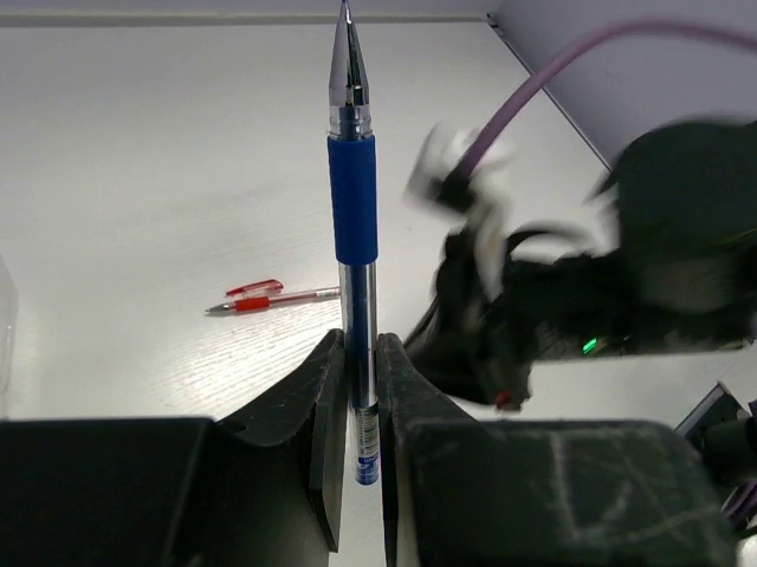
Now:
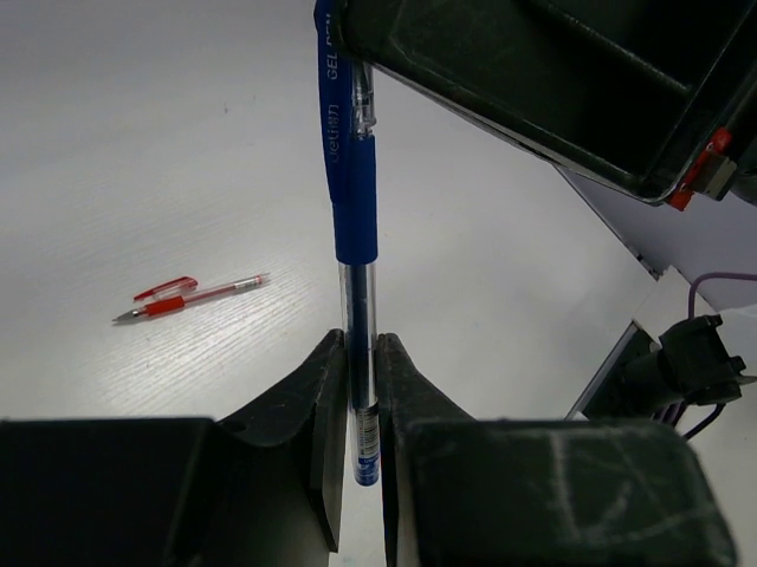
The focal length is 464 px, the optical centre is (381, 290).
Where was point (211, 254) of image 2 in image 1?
[298, 262]
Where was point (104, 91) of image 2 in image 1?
[224, 107]
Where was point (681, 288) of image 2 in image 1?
out of view
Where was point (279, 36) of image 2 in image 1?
[382, 67]
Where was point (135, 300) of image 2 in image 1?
[227, 295]
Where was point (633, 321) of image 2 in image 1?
[719, 384]
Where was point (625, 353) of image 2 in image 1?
[707, 417]
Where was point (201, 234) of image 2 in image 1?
[292, 242]
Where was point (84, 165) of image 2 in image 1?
[199, 171]
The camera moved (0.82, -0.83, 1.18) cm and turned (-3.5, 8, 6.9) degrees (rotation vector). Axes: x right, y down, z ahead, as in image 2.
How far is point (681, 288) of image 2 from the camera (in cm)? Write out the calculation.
In image 1: out of view, so can't triangulate
Estimated depth ≈ 73.9 cm
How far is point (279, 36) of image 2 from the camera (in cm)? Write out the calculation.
In image 1: (382, 67)
Lens distortion: small
Without the rotation = (382, 67) rotated by (3.5, -8, -6.9) degrees = (286, 33)
Parallax in x = 286 − 279 = 7 px, too small to triangulate
Estimated depth ≈ 61.4 cm
